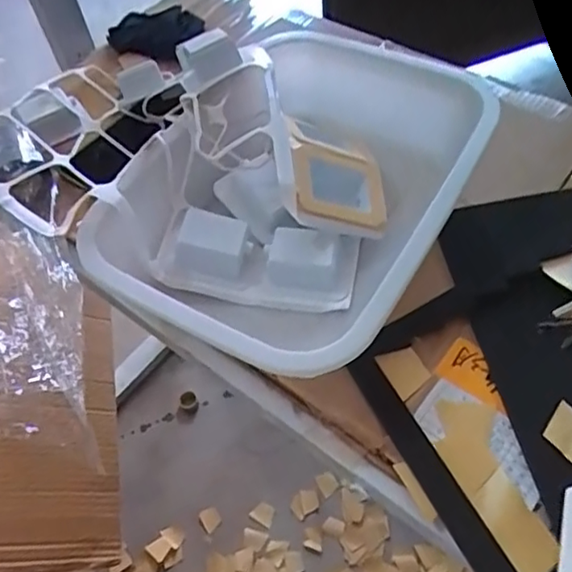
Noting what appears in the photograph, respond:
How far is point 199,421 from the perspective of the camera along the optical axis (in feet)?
3.70

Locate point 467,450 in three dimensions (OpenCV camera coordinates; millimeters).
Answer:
(126, 114, 418)

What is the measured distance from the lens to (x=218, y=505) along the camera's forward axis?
3.542 feet

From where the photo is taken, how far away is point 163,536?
992mm

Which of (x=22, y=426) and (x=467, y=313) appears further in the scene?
(x=467, y=313)

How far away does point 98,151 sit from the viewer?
2.128ft

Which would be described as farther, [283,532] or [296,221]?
[283,532]

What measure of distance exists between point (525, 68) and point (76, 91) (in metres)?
1.30

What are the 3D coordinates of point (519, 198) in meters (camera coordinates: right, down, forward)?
(0.202, -0.076, 0.522)

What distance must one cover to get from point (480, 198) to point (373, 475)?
0.26m

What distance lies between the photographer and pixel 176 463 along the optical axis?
1.10 meters

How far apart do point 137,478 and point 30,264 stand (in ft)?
2.14

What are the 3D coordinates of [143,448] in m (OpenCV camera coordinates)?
(-0.260, 0.295, 1.098)

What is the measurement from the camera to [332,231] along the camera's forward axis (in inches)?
19.74

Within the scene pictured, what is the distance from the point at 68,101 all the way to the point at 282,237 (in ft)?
1.03

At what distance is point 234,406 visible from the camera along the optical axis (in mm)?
1144

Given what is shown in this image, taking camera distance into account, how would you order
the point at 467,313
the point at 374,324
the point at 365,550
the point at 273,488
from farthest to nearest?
the point at 273,488 → the point at 365,550 → the point at 467,313 → the point at 374,324

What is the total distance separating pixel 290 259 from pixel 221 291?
64mm

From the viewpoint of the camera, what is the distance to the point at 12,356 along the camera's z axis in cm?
45.5

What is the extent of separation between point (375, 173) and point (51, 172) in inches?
12.24

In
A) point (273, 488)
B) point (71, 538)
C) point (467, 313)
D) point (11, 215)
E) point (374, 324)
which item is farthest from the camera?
point (273, 488)

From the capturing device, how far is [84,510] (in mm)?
644

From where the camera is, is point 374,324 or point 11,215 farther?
point 11,215
